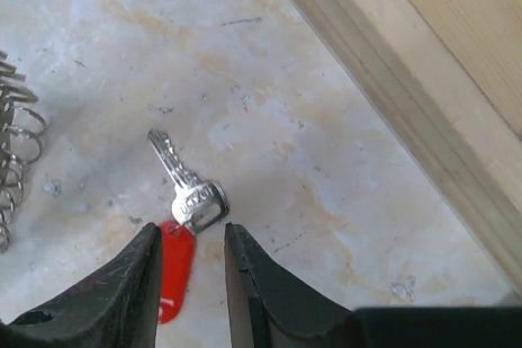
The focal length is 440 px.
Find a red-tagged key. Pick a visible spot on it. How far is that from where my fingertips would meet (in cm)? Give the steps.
Where the fingertips would meet: pixel (195, 231), depth ~ 14.9 cm
Red-tagged key: pixel (178, 240), depth ~ 20.6 cm
Ahead = object depth - fingertip depth = 20.6 - 14.9 = 5.7 cm
Right of the fingertips ~ -1.0 cm
Down from the fingertips ~ 1.2 cm
Distance = sqrt(ahead**2 + right**2 + down**2) = sqrt(5.7**2 + (-1.0)**2 + 1.2**2) = 5.9 cm
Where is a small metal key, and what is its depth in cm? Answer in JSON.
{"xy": [200, 206], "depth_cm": 20.8}
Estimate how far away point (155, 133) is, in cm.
21.0
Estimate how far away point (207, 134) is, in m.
0.208
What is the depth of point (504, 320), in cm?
3.4
